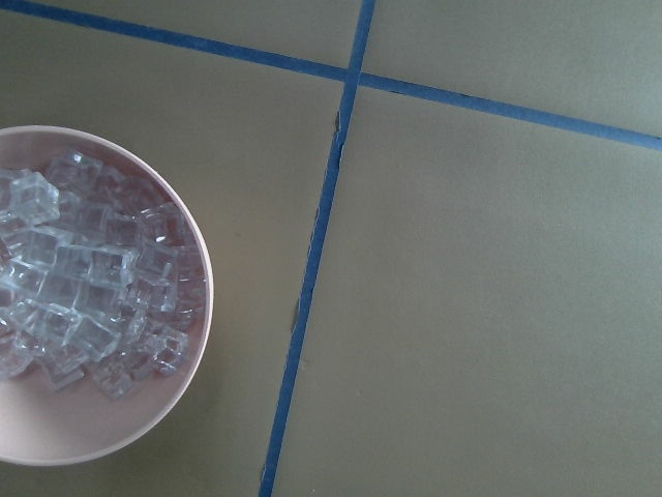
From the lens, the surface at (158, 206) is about 32.3 cm away.
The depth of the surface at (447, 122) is 37.8 cm.
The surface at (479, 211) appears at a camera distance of 38.1 cm.
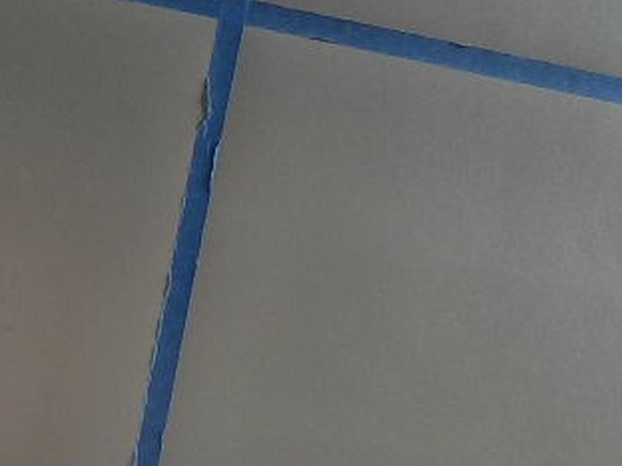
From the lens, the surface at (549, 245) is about 37.5 cm away.
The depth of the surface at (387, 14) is 37.0 cm.
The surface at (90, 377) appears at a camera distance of 36.3 cm.
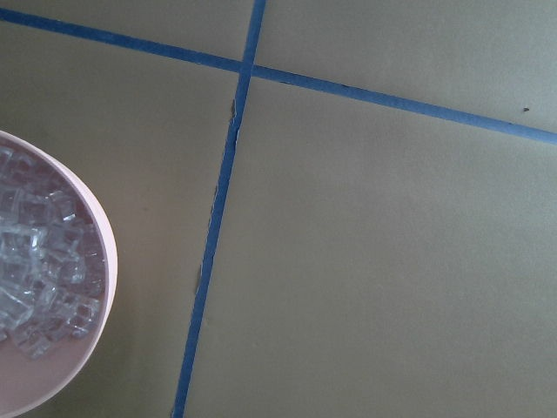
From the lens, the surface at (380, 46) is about 36.2 cm away.
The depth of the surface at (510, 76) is 37.2 cm.
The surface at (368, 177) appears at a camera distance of 37.0 cm.
